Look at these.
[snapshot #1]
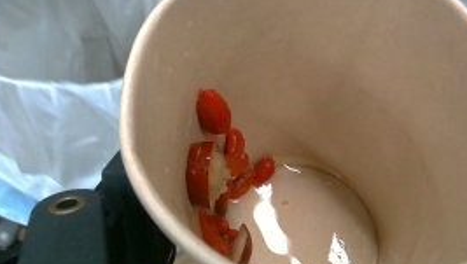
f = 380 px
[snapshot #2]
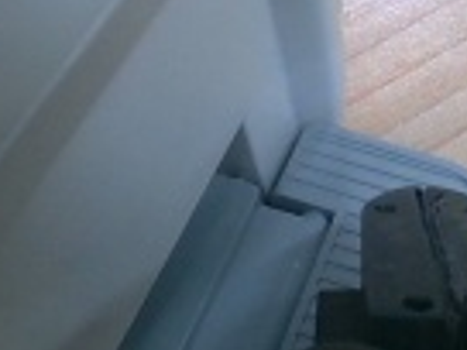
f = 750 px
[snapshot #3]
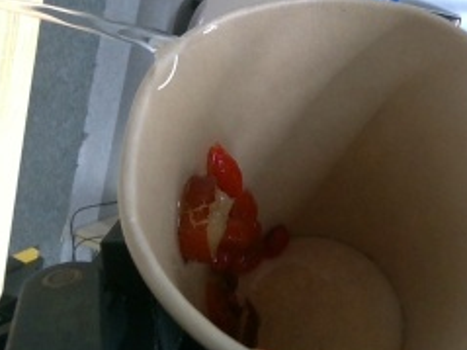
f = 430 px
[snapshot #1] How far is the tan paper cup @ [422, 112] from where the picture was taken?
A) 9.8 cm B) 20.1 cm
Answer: A)
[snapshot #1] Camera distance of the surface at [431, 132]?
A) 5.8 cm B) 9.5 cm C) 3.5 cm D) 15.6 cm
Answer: B)
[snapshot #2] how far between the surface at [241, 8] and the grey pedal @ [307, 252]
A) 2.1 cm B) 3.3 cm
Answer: B)
